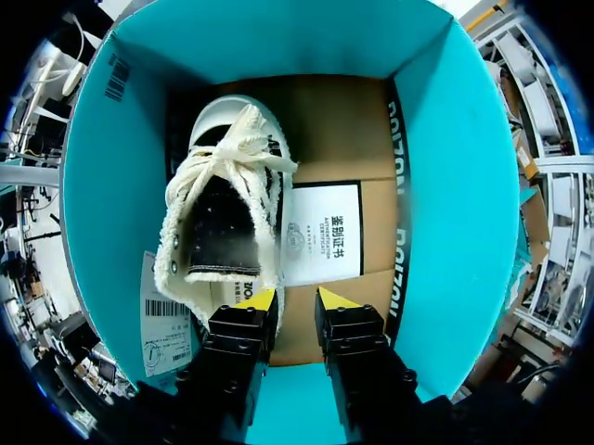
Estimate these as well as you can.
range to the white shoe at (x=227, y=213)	0.140 metres.
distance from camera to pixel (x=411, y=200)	0.187 metres.
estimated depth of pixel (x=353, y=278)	0.225 metres.
